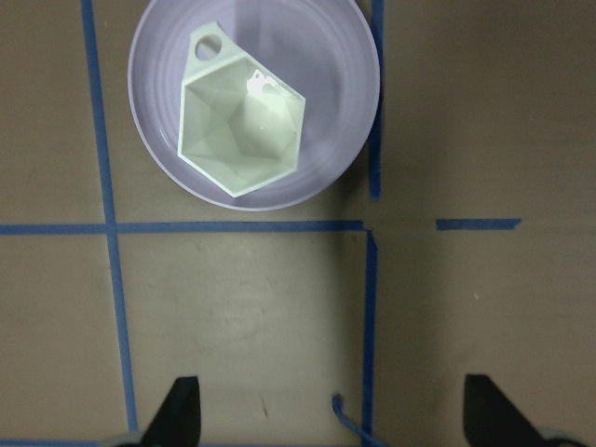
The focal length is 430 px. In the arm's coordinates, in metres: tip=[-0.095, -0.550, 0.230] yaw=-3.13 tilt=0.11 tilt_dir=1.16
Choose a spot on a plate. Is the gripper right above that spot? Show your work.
Plate: at (349, 84)
Going straight down, the gripper lands at: (326, 235)
Gap right in the picture ≈ 0.017 m
Gap up in the picture ≈ 0.129 m
Picture right, in the arm's axes = (cos(yaw), sin(yaw)) = (cos(-3.13), sin(-3.13)) = (-1.000, -0.012)
Picture up, in the arm's axes = (-sin(yaw), cos(yaw)) = (0.012, -1.000)
Move = gap right × picture right + gap up × picture up = 0.017 × (-1.000, -0.012) + 0.129 × (0.012, -1.000) = (-0.015, -0.129) m
New position = tip + move = (-0.095, -0.550) + (-0.015, -0.129) = (-0.110, -0.679) m
Distance to move = √((-0.015)² + (-0.129)²) = 0.130 m
Lined up (within 0.02 m)? 0.130 ≥ 0.02, so no
